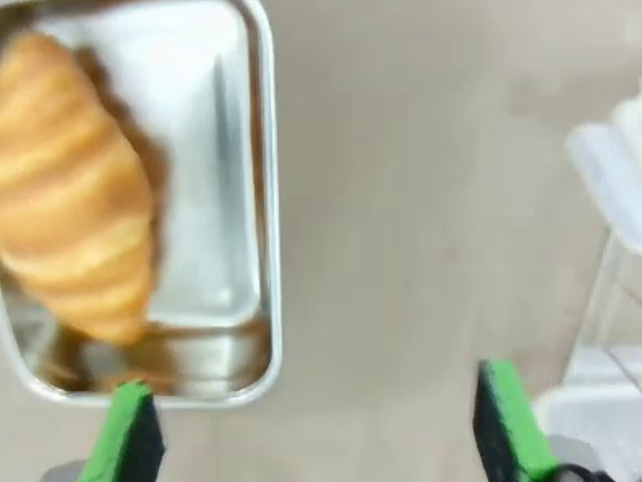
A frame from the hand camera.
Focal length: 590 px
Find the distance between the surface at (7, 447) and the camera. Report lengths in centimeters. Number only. 34.4
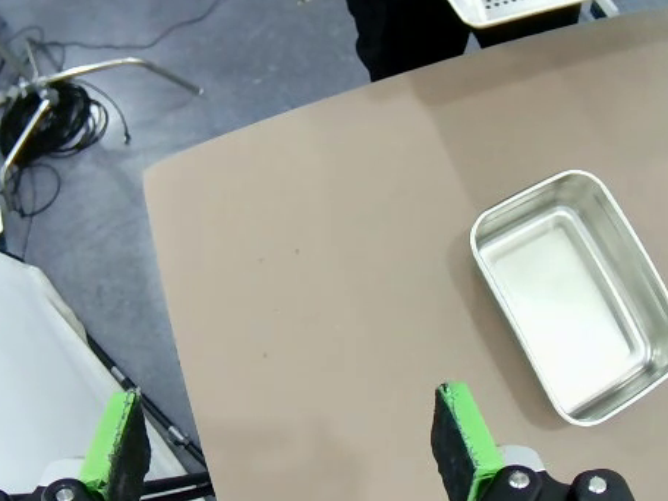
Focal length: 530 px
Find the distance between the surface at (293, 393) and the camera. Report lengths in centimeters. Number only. 43.2
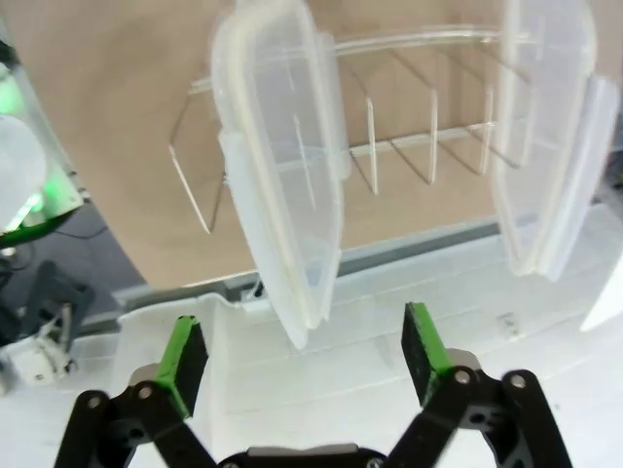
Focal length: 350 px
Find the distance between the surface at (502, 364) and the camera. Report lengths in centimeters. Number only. 114.3
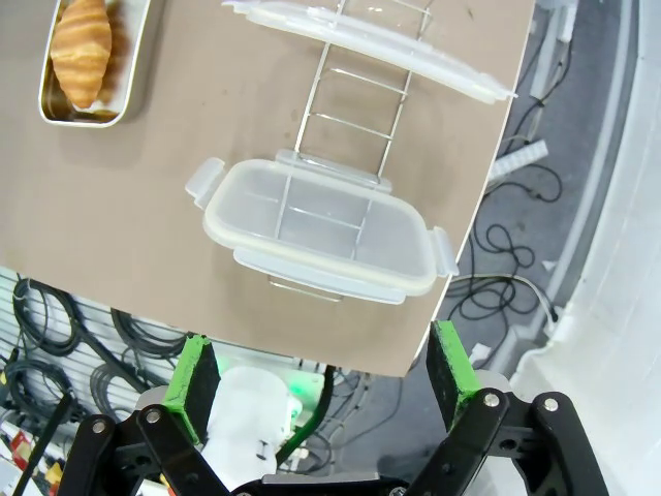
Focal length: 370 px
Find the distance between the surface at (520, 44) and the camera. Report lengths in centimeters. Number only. 34.0
